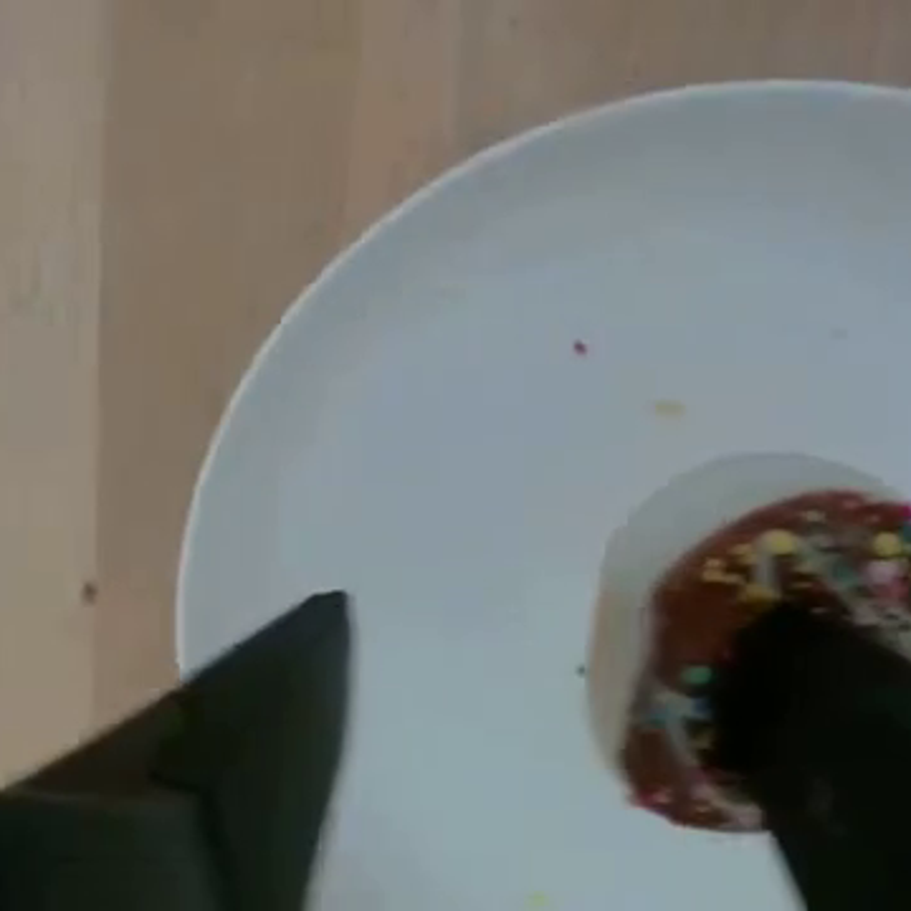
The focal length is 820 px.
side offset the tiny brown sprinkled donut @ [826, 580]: right by 3.6 centimetres
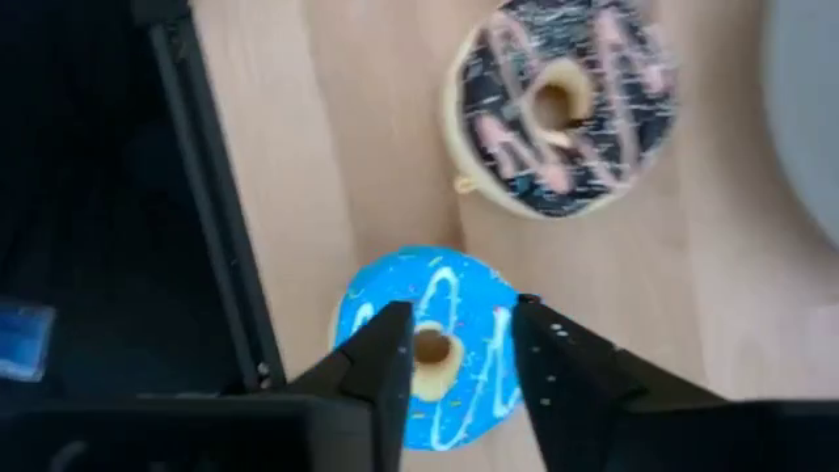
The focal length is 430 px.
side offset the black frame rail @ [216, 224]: left by 9.8 centimetres
